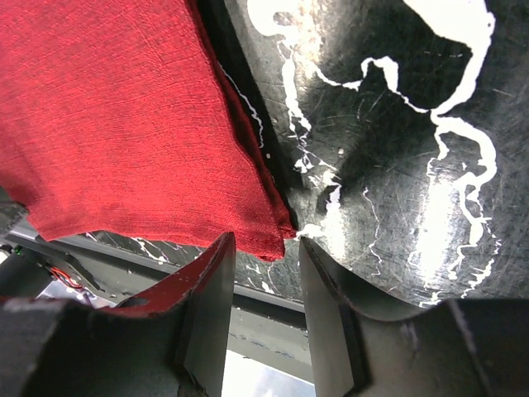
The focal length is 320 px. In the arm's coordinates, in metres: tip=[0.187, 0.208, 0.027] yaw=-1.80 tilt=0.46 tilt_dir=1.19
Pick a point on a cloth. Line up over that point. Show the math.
Cloth: at (129, 140)
Where the gripper would land: (272, 230)
Error right in the image ≈ -0.079 m
Error up in the image ≈ 0.027 m
Image right, in the arm's axes = (cos(yaw), sin(yaw)) = (cos(-1.80), sin(-1.80)) = (-0.227, -0.974)
Image up, in the arm's axes = (-sin(yaw), cos(yaw)) = (0.974, -0.227)
Move = error right * image right + error up * image up = -0.079 * (-0.227, -0.974) + 0.027 * (0.974, -0.227) = (0.044, 0.071) m
Target = tip + move = (0.187, 0.208) + (0.044, 0.071) = (0.231, 0.279) m
Length of the move = sqrt(0.044^2 + 0.071^2) = 0.084 m
Already lined up (within 0.02 m)? 0.084 >= 0.02, so no
